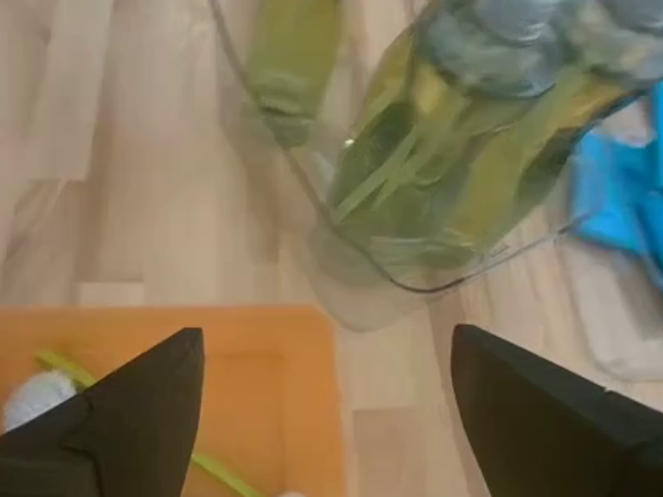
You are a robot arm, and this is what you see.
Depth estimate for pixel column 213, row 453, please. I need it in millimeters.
307mm
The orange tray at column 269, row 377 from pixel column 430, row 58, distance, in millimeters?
217mm
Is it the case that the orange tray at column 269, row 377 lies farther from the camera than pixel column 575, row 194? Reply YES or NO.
NO
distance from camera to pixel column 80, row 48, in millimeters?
412mm
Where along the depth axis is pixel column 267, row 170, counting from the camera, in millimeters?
405mm
